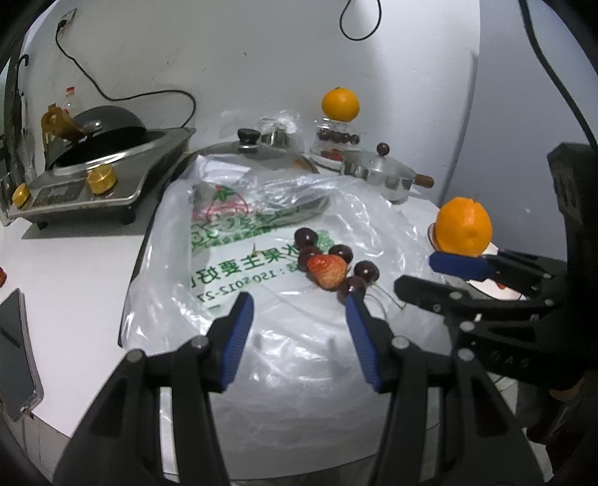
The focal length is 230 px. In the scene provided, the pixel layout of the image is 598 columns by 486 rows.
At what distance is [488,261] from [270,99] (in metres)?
0.637

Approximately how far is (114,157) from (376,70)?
722 millimetres

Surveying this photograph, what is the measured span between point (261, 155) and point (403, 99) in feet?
1.904

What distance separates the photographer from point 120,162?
0.254 meters

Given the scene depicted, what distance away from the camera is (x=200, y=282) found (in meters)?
0.209

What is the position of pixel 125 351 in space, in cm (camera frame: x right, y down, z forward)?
(-14.1, 8.9, 13.1)

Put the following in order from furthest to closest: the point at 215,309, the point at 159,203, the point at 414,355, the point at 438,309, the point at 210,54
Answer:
the point at 210,54 > the point at 159,203 > the point at 215,309 > the point at 438,309 > the point at 414,355

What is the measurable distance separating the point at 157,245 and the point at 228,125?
56.2 centimetres

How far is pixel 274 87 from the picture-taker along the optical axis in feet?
1.762

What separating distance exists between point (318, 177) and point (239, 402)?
0.251 meters

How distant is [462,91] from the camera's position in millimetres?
580

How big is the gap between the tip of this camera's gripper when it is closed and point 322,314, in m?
0.077

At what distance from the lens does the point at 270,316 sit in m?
0.190

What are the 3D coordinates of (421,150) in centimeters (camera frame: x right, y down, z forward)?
(46.2, -34.2, 72.3)

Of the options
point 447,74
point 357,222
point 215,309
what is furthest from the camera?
point 447,74

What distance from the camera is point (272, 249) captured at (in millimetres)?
267

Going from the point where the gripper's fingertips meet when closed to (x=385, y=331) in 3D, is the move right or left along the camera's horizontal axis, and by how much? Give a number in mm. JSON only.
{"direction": "right", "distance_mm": 35}

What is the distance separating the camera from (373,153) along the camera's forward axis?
445 millimetres

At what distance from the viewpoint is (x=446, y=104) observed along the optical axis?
24.24 inches

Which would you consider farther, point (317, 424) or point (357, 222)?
point (357, 222)

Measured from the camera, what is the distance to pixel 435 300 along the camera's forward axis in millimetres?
109

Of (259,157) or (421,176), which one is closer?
(259,157)

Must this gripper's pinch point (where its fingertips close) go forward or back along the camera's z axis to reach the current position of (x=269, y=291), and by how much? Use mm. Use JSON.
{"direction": "forward", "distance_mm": 83}

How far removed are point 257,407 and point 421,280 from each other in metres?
0.134

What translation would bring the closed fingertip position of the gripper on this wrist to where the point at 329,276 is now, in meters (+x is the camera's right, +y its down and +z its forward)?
(0.029, -0.003, 0.081)

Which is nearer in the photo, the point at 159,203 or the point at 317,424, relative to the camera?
the point at 317,424

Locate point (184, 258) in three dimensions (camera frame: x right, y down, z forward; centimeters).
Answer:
(-8.8, 1.3, 16.3)
